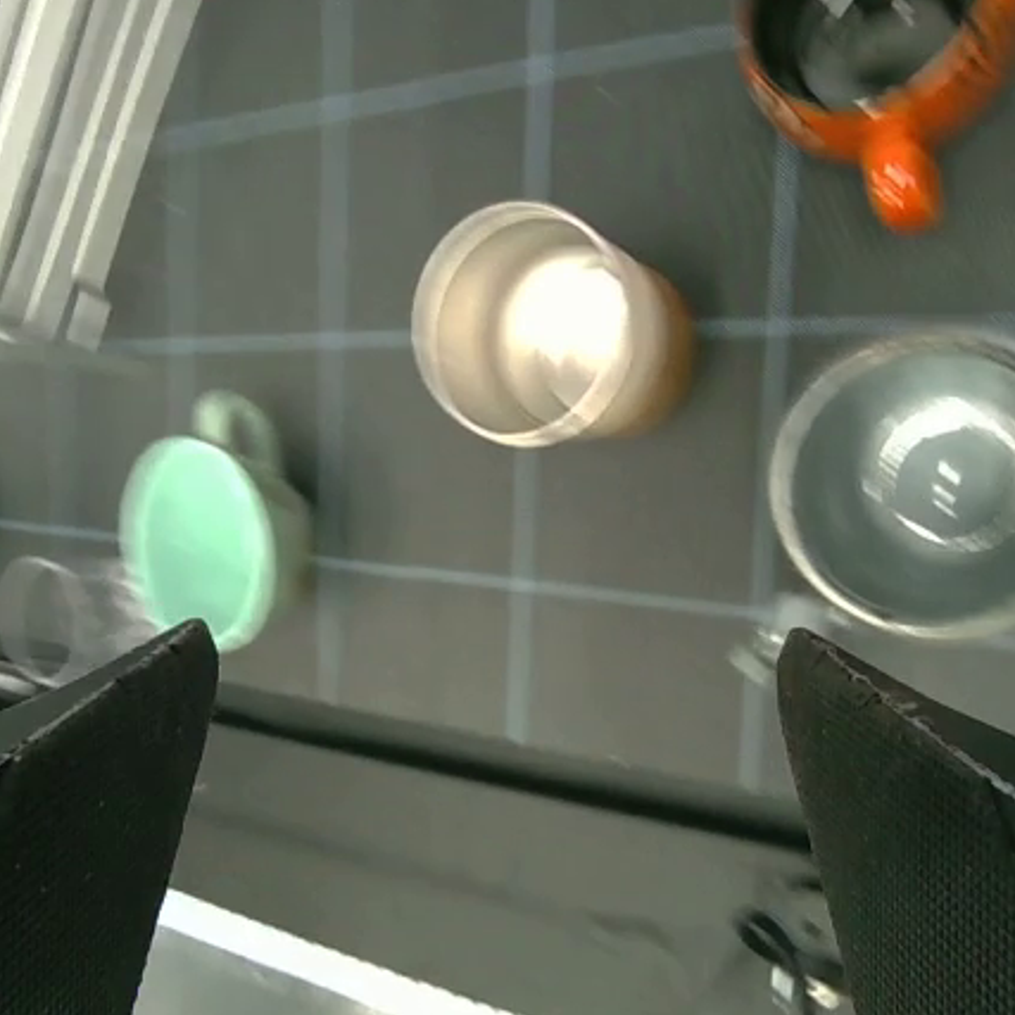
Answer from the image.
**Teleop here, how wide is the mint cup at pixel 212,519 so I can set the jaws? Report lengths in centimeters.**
8.7 centimeters

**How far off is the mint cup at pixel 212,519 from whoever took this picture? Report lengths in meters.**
0.458 meters

